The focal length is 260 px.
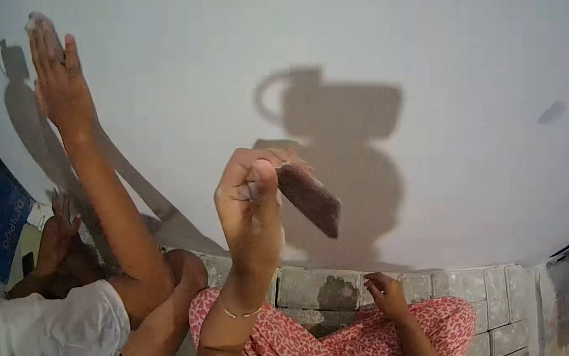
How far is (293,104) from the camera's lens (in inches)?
9.69

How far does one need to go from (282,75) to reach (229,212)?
0.132 metres

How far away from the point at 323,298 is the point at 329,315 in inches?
1.88

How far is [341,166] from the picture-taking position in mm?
317

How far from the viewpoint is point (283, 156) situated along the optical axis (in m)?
0.192

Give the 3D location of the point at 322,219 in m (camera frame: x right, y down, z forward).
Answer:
(0.032, 0.036, 0.216)

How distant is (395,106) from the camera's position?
0.757 feet

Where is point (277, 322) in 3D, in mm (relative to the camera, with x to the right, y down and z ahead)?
(-18, 272, 428)

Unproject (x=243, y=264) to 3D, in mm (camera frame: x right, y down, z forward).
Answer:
(-36, 76, 215)

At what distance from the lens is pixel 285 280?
2.082 feet

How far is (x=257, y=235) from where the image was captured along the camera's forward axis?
200mm

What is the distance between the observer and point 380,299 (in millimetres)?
465

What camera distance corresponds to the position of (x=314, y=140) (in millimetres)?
283

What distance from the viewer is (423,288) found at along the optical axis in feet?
1.980
